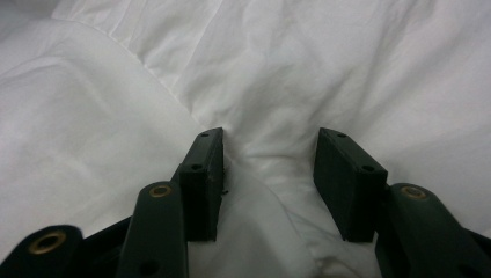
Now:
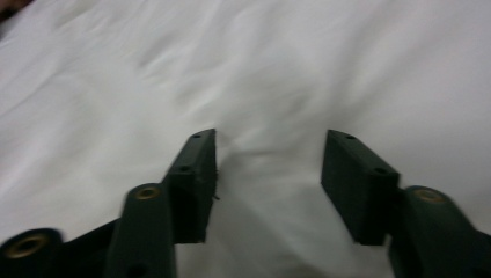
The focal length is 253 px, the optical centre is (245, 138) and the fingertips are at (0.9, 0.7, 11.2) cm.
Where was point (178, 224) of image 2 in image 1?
[189, 222]
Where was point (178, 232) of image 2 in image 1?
[189, 230]
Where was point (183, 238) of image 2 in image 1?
[194, 235]
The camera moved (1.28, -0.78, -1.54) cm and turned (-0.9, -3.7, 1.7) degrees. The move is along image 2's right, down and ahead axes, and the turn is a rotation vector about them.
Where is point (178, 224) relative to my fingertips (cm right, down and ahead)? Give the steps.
Same point in image 1: (189, 222)
Lens distortion: small
Without the rotation = (189, 222) rotated by (0.9, 3.7, -1.7) degrees = (209, 218)
Shift in x = 209 - 178 = 31 px
Pixels from centre = 209 - 245 = -36 px
Depth = (focal length * move right - pixels from centre * move ahead) / shift = (253 * 1.28 - (-36) * (-1.54)) / 31 = (323.84 - 55.44) / 31 = 268.4 / 31 = 8.7 cm
Right of the camera = (x - centre x) * depth / focal length = (178 - 245) * 8.7 / 253 = -2.3 cm
Down from the camera = (y - centre y) * depth / focal length = (224 - 138) * 8.7 / 253 = 3.0 cm
Offset = (right, down, depth) - fingertips = (-2.3, 3.0, 8.7) - (0.9, 0.7, 11.2) = (-3.2, 2.3, -2.5) cm
Between the fingers? maybe
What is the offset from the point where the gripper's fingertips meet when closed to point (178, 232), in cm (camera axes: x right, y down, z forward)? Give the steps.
Same point in image 1: (189, 230)
Lens distortion: small
Without the rotation = (189, 230) rotated by (0.9, 3.7, -1.7) degrees = (209, 226)
Shift in x = 209 - 178 = 31 px
Pixels from centre = 209 - 245 = -36 px
Depth = (focal length * move right - pixels from centre * move ahead) / shift = (253 * 1.28 - (-36) * (-1.54)) / 31 = (323.84 - 55.44) / 31 = 268.4 / 31 = 8.7 cm
Right of the camera = (x - centre x) * depth / focal length = (178 - 245) * 8.7 / 253 = -2.3 cm
Down from the camera = (y - centre y) * depth / focal length = (232 - 138) * 8.7 / 253 = 3.2 cm
Offset = (right, down, depth) - fingertips = (-2.3, 3.2, 8.7) - (0.9, 0.7, 11.2) = (-3.2, 2.5, -2.5) cm
Between the fingers? maybe
